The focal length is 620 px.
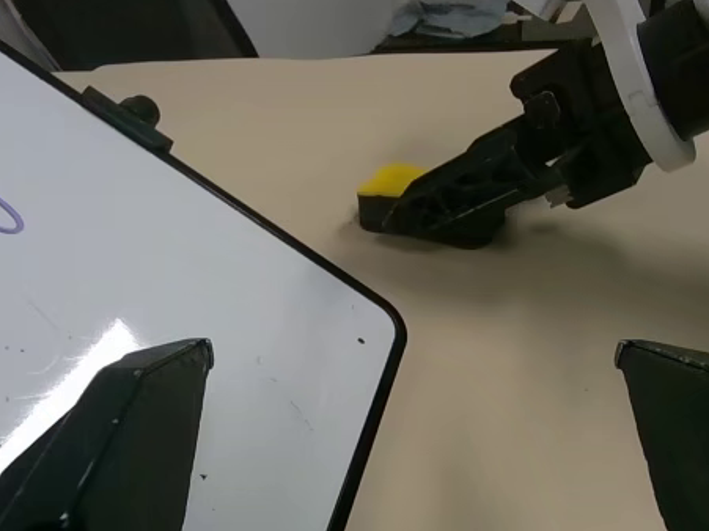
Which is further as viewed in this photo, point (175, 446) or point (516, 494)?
point (516, 494)

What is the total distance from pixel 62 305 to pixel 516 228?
20.6cm

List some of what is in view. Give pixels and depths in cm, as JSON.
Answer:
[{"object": "eraser", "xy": [390, 184], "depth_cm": 30.6}]

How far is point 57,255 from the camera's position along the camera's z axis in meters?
0.171

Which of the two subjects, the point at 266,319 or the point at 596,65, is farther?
the point at 596,65

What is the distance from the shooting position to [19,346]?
5.85 inches

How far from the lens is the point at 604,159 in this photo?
0.241 meters

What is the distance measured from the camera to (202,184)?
21.8 cm

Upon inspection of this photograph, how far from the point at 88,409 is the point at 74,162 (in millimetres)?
147

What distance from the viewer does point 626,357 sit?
0.100 metres

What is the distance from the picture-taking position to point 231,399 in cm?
16.7

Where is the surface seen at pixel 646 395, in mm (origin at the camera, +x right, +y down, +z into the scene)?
(45, 20, 92)

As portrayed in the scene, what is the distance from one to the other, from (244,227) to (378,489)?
0.098 metres

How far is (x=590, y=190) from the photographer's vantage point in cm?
25.1

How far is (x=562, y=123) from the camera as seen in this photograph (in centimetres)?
23.9

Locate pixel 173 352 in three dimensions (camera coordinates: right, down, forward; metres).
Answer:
(-0.026, 0.013, 0.089)
